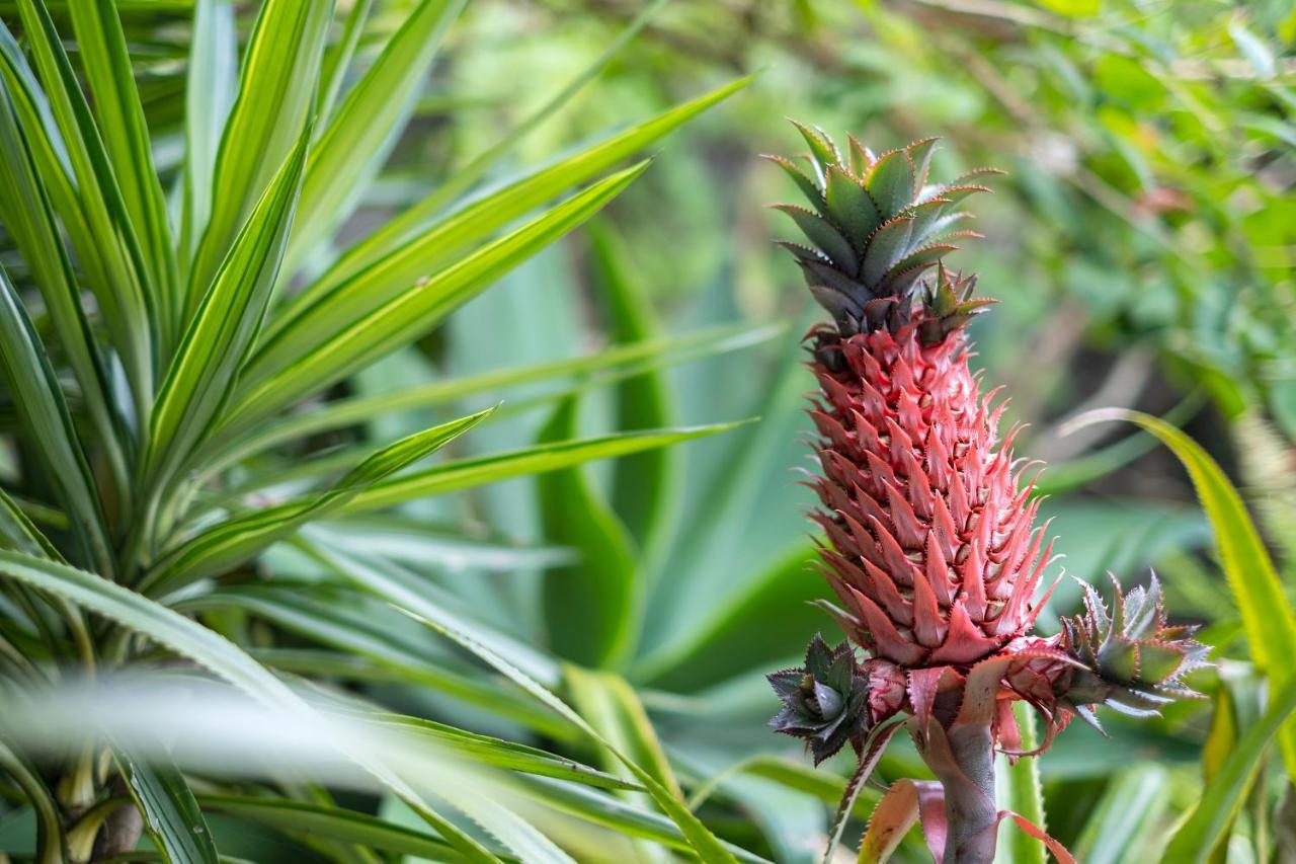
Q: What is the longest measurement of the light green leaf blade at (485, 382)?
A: 30 cm
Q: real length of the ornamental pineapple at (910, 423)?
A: 18 cm
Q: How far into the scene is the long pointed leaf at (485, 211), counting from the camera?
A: 56 cm
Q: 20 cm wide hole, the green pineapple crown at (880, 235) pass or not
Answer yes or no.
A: yes
